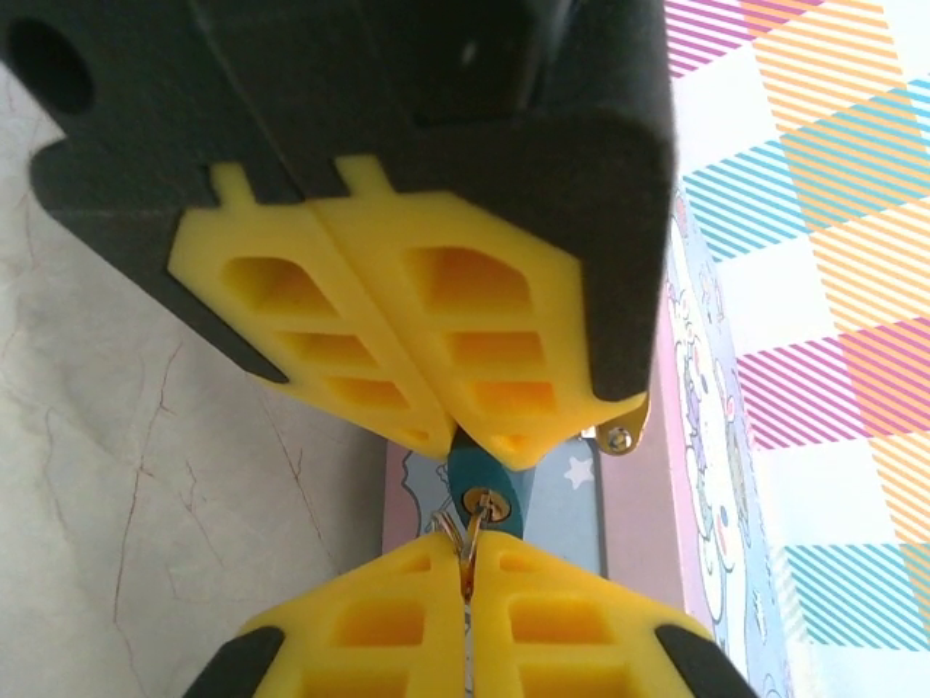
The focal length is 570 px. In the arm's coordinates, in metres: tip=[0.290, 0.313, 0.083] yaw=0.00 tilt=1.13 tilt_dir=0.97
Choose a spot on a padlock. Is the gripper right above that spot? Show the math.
Padlock: pixel (474, 476)
Going straight down, the gripper lands at: (238, 572)
Error right in the picture ≈ -0.006 m, ignoring height (the point only appears right of the landing spot because of the viewpoint)
Error up in the picture ≈ 0.013 m
Picture right, in the arm's axes = (cos(yaw), sin(yaw)) = (cos(0.00), sin(0.00)) = (1.000, 0.000)
Picture up, in the arm's axes = (-sin(yaw), cos(yaw)) = (0.000, 1.000)
Move = error right × picture right + error up × picture up = -0.006 × (1.000, 0.000) + 0.013 × (0.000, 1.000) = (-0.006, 0.013) m
Target = tip + move = (0.290, 0.313) + (-0.006, 0.013) = (0.284, 0.326) m
Length of the move = √((-0.006)² + 0.013²) = 0.014 m
Lined up (within 0.02 m)? 0.014 < 0.02, so yes
